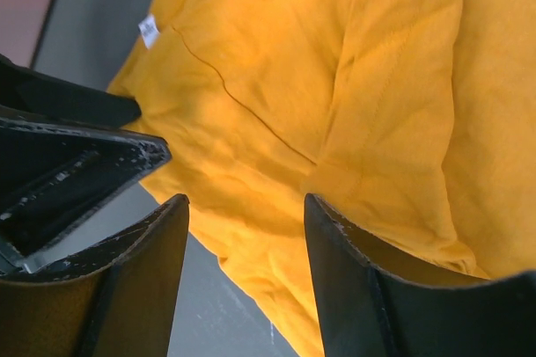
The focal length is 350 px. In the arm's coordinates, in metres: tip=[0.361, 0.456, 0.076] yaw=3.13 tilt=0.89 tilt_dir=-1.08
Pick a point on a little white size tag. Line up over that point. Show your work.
Little white size tag: pixel (147, 27)
Going straight down, the gripper lands at: (285, 184)
Gap right in the image: about -0.094 m
Gap up in the image: about 0.090 m
Image right, in the arm's axes = (cos(yaw), sin(yaw)) = (cos(3.13), sin(3.13)) = (-1.000, 0.012)
Image up, in the arm's axes = (-sin(yaw), cos(yaw)) = (-0.012, -1.000)
Move = gap right * image right + gap up * image up = -0.094 * (-1.000, 0.012) + 0.090 * (-0.012, -1.000) = (0.093, -0.091) m
Target = tip + move = (0.361, 0.456) + (0.093, -0.091) = (0.454, 0.365) m
Length of the move = sqrt(0.093^2 + (-0.091)^2) = 0.130 m
Lined up to begin with (within 0.02 m)? 0.130 >= 0.02, so no
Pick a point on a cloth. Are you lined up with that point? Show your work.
Cloth: pixel (358, 74)
Going straight down, the gripper lands at: (285, 184)
Gap right in the image: about 0.037 m
Gap up in the image: about 0.055 m
Image right, in the arm's axes = (cos(yaw), sin(yaw)) = (cos(3.13), sin(3.13)) = (-1.000, 0.012)
Image up, in the arm's axes = (-sin(yaw), cos(yaw)) = (-0.012, -1.000)
Move = gap right * image right + gap up * image up = 0.037 * (-1.000, 0.012) + 0.055 * (-0.012, -1.000) = (-0.038, -0.055) m
Target = tip + move = (0.361, 0.456) + (-0.038, -0.055) = (0.323, 0.401) m
Length of the move = sqrt((-0.038)^2 + (-0.055)^2) = 0.067 m
Lined up (within 0.02 m)? 0.067 >= 0.02, so no
